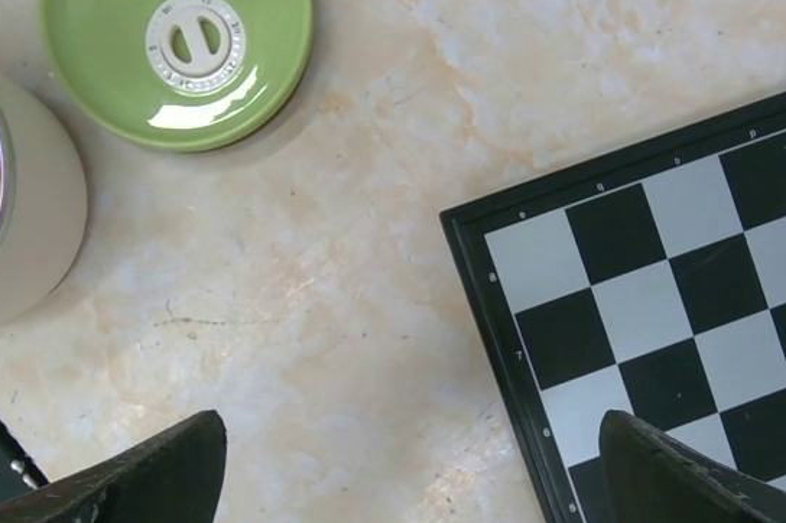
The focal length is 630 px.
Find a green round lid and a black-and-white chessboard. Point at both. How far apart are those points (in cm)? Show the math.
Green round lid: pixel (179, 59), depth: about 26.8 cm
Black-and-white chessboard: pixel (759, 282), depth: about 27.1 cm
Offset across the image: about 26.9 cm
Depth offset = 27.1 - 26.8 = 0.3 cm
Straight-line distance = sqrt(offset across the image^2 + depth offset^2) = sqrt(26.9^2 + 0.3^2) = 26.9 cm
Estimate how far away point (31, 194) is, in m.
0.230
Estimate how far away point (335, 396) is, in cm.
28.8
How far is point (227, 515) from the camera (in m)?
0.288
